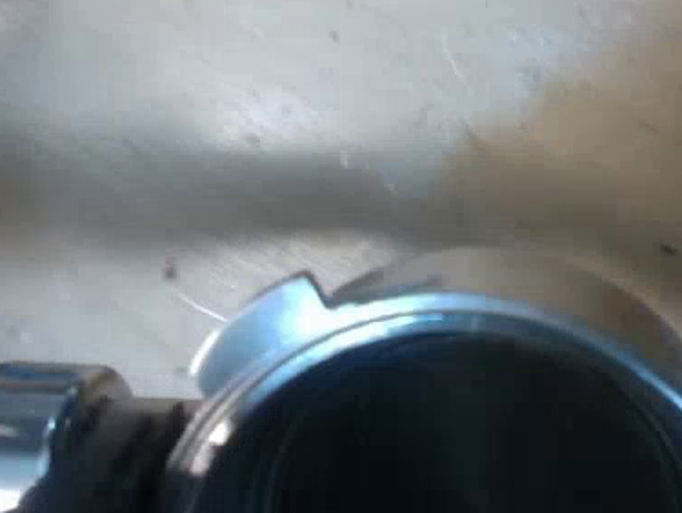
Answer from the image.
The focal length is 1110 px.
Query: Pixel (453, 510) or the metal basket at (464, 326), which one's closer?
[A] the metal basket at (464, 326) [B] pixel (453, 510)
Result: [A] the metal basket at (464, 326)
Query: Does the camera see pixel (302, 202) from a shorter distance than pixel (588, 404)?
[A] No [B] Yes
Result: [A] No
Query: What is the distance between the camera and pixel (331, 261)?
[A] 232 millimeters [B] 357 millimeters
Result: [A] 232 millimeters
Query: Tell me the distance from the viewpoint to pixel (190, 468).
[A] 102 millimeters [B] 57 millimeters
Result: [A] 102 millimeters
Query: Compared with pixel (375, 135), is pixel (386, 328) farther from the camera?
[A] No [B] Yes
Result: [A] No
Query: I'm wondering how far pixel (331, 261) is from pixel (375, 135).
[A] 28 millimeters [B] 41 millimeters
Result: [A] 28 millimeters
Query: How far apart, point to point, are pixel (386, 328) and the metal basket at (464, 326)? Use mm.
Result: 7 millimeters
